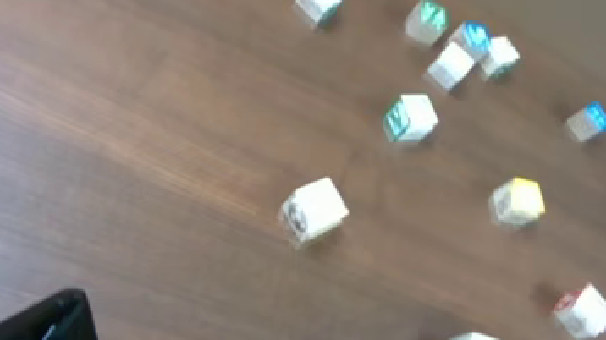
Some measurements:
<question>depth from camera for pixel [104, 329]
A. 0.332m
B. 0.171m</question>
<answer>A. 0.332m</answer>
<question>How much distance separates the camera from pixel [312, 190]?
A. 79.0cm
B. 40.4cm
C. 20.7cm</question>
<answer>B. 40.4cm</answer>
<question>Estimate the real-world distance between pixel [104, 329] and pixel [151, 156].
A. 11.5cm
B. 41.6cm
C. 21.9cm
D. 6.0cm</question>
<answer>A. 11.5cm</answer>
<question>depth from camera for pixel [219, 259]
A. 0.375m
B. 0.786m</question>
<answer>A. 0.375m</answer>
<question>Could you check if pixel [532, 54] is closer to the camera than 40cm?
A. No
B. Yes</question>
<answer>A. No</answer>
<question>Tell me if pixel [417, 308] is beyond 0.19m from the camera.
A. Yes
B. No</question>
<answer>A. Yes</answer>
